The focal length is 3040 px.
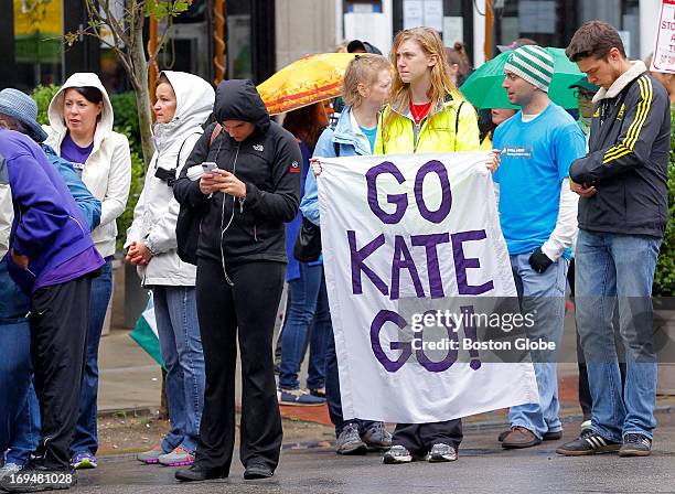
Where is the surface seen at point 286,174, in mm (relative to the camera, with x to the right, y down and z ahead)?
(-241, -340, 14312)

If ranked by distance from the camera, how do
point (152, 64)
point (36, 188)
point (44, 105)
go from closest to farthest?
point (36, 188) < point (152, 64) < point (44, 105)

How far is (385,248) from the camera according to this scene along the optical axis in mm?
15258

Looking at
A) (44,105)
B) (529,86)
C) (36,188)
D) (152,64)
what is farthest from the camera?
(44,105)

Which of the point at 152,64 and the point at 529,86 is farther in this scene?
the point at 152,64

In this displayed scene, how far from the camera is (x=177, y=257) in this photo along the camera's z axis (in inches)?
619

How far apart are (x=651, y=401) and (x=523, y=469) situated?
36.3 inches

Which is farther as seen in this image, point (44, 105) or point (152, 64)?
point (44, 105)

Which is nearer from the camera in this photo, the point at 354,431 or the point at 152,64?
the point at 354,431

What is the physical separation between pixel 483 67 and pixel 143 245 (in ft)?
15.5

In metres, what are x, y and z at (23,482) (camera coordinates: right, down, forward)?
(-1.44, 1.08, 13.98)

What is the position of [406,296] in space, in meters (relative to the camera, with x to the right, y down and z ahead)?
(0.35, 0.25, 15.23)

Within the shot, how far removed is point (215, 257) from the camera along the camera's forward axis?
14312 millimetres

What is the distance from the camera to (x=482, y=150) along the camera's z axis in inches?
606

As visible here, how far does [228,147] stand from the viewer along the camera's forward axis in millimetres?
14484

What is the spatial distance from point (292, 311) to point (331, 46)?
509 inches

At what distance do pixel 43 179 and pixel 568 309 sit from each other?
12.0m

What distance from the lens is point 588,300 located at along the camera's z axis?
50.6ft

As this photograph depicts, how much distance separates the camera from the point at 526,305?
53.8ft

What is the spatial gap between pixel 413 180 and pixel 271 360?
4.03 feet

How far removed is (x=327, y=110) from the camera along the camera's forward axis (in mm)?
20078

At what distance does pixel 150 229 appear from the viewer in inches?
632

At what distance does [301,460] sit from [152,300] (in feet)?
4.02
